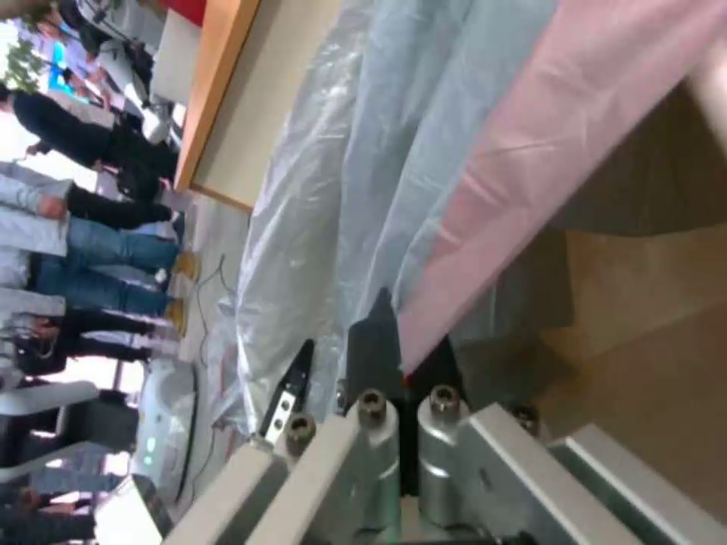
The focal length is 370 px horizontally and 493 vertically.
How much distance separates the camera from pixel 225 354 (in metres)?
1.00

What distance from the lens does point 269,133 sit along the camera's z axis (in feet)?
1.46

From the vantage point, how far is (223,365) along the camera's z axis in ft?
3.28
